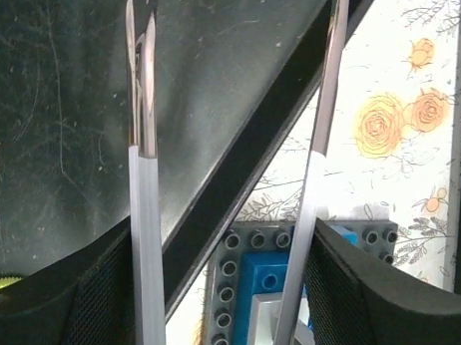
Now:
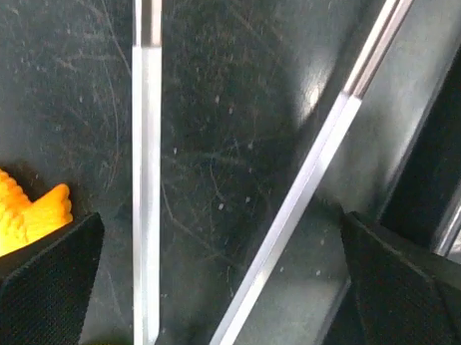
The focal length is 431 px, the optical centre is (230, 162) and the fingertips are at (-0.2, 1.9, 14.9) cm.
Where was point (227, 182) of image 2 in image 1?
[109, 152]
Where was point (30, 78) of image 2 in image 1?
out of view
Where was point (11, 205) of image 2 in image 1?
out of view
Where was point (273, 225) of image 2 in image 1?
[134, 188]
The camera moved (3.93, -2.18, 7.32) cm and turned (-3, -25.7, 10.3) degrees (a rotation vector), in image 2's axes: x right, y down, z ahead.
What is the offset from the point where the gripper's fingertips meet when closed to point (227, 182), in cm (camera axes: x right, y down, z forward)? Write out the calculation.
In image 1: (109, 152)
Lens distortion: small
Without the rotation = (109, 152) rotated by (3, 25.7, -10.3) degrees = (303, 134)
Shift in x = 303 - 227 = 76 px
Pixels from centre = 303 - 230 = 73 px
Depth = (focal length * move right - pixels from centre * move ahead) / shift = (431 * 3.93 - 73 * 7.32) / 76 = (1693.83 - 534.36) / 76 = 1159.47 / 76 = 15.3 cm
Right of the camera = (x - centre x) * depth / focal length = (227 - 230) * 15.3 / 431 = -0.1 cm
Down from the camera = (y - centre y) * depth / focal length = (182 - 162) * 15.3 / 431 = 0.7 cm
Offset = (right, down, depth) - fingertips = (-0.1, 0.7, 15.3) - (-0.2, 1.9, 14.9) = (0.1, -1.2, 0.4) cm
Is that point where the fingertips would close? maybe
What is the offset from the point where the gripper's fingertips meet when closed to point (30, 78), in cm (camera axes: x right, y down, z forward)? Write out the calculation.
In image 1: out of view, so can't triangulate
Depth by eye ~ 15.1 cm
Right of the camera = (x - centre x) * depth / focal length = (30 - 230) * 15.1 / 431 = -7.0 cm
Down from the camera = (y - centre y) * depth / focal length = (78 - 162) * 15.1 / 431 = -2.9 cm
Offset = (right, down, depth) - fingertips = (-7.0, -2.9, 15.1) - (-0.2, 1.9, 14.9) = (-6.8, -4.8, 0.2) cm
Is that point where the fingertips would close? no
